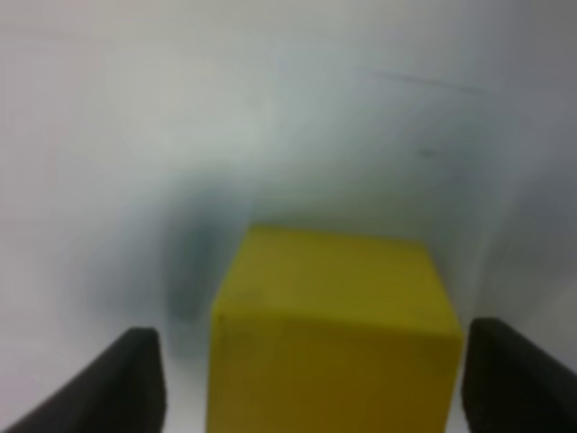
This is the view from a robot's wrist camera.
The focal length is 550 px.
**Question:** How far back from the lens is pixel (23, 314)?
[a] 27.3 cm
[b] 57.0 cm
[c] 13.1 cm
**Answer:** [c]

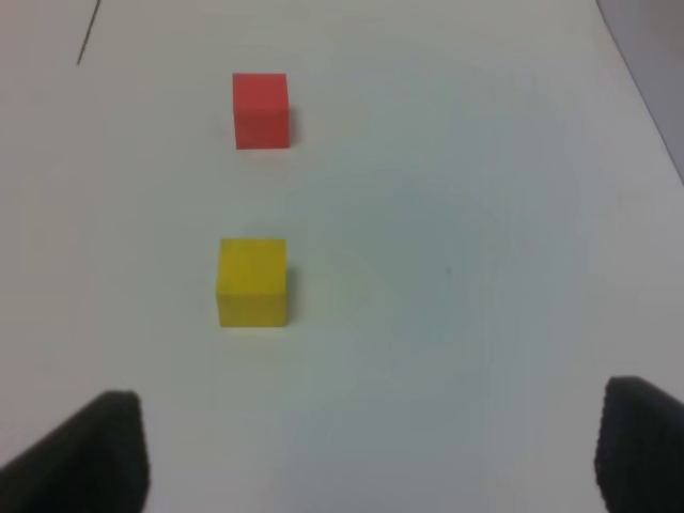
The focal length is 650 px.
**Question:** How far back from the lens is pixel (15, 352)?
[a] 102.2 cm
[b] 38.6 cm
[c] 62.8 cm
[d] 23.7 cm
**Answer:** [b]

